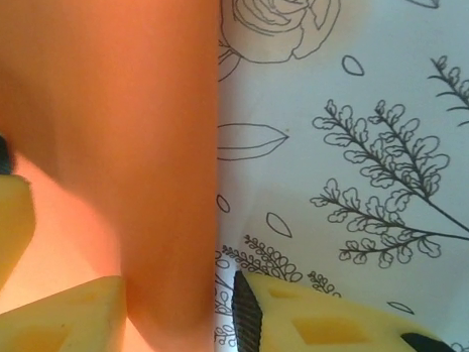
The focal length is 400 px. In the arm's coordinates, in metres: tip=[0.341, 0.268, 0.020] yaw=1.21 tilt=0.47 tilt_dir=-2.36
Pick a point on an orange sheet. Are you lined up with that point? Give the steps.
Orange sheet: at (70, 8)
Going straight down, the gripper lands at: (182, 291)
Gap right in the picture ≈ -0.028 m
Gap up in the picture ≈ 0.065 m
Picture right, in the arm's axes = (cos(yaw), sin(yaw)) = (cos(1.21), sin(1.21)) = (0.353, 0.936)
Picture up, in the arm's axes = (-sin(yaw), cos(yaw)) = (-0.936, 0.353)
Move = gap right · picture right + gap up · picture up = -0.028 · (0.353, 0.936) + 0.065 · (-0.936, 0.353) = (-0.071, -0.003) m
New position = tip + move = (0.341, 0.268) + (-0.071, -0.003) = (0.270, 0.265) m
Distance to move = √((-0.071)² + (-0.003)²) = 0.071 m
Lined up (within 0.02 m)? 0.071 ≥ 0.02, so no
